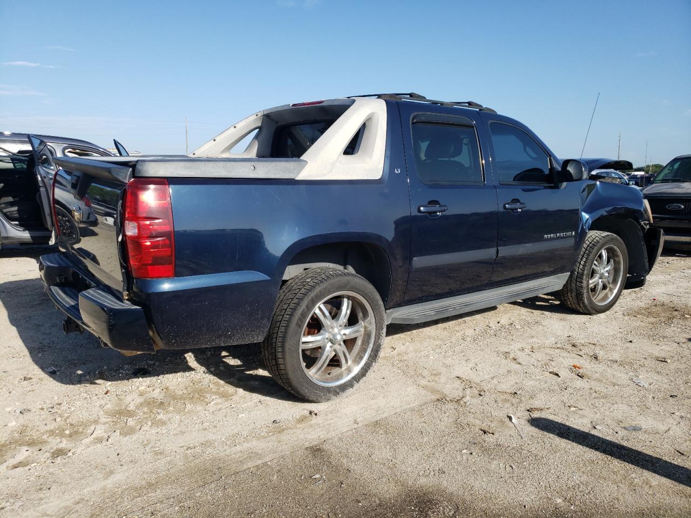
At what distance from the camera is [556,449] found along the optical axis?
290 cm

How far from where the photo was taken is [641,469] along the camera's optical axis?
2721 millimetres

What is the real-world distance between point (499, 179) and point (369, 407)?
222 cm

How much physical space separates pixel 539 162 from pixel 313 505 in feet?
12.3

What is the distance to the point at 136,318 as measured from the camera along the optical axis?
281 cm

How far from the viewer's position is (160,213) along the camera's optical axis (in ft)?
9.00

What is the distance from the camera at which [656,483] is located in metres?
2.60

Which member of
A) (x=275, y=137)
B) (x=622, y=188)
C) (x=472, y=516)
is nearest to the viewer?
(x=472, y=516)

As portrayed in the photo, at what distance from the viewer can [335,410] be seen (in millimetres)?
3361

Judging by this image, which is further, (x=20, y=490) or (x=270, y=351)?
(x=270, y=351)

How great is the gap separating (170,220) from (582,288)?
4.18 meters

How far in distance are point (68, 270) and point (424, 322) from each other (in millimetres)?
3100

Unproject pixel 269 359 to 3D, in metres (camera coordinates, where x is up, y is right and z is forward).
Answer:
(-0.61, -0.46, 3.26)

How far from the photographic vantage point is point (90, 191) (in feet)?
10.8

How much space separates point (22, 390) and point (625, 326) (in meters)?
5.14

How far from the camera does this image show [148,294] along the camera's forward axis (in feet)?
9.12

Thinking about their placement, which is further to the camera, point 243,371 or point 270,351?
point 243,371

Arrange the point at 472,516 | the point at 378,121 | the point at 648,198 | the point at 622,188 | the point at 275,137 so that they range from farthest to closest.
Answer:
the point at 648,198
the point at 622,188
the point at 275,137
the point at 378,121
the point at 472,516

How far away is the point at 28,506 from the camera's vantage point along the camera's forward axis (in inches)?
93.7

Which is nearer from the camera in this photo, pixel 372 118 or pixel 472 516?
pixel 472 516

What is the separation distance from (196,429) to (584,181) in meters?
4.24

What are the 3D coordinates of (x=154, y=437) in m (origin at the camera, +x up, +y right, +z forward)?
(-0.99, -1.06, 2.99)

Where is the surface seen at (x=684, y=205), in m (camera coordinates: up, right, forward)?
(0.91, 5.77, 9.12)
